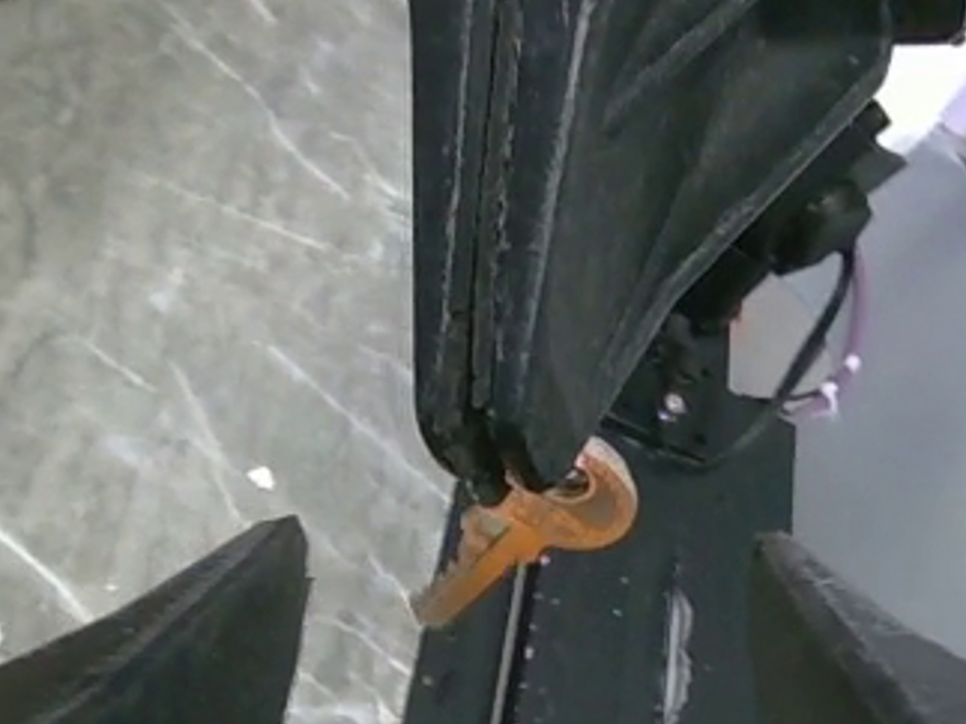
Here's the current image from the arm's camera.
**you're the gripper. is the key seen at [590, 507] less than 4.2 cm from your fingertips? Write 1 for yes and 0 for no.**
1

